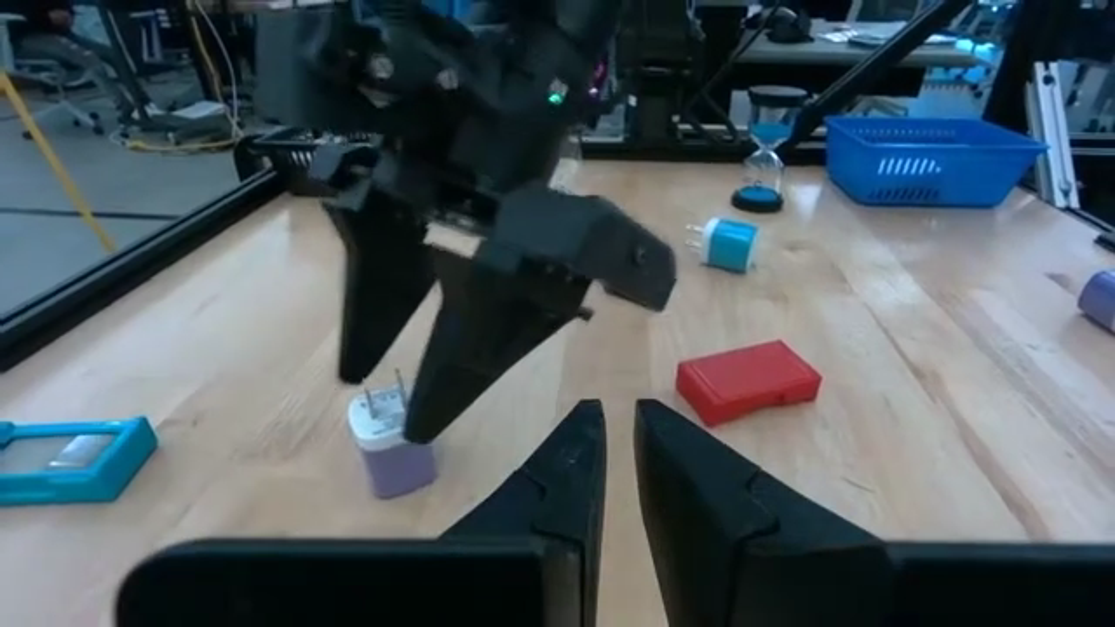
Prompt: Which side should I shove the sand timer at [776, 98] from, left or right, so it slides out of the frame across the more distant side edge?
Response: right

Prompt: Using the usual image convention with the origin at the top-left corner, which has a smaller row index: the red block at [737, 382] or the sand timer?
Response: the sand timer

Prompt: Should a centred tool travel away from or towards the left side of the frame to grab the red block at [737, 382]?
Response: away from

